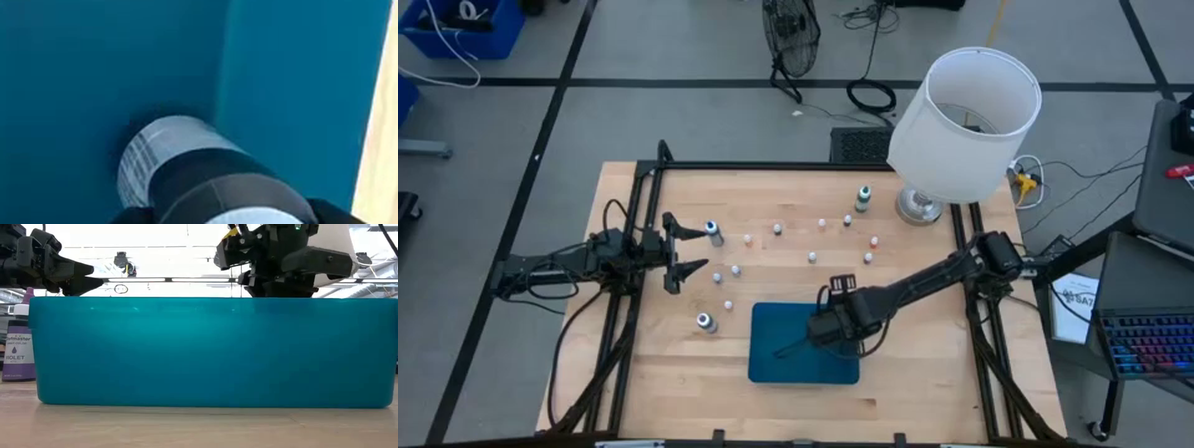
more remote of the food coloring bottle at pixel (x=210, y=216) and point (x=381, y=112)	Point (x=381, y=112).
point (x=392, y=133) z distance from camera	7.0 inches.
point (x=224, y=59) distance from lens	6.0 inches.
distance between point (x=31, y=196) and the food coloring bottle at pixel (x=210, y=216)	3.1 inches.
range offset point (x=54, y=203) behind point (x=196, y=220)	2.4 inches.
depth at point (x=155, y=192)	4.2 inches.
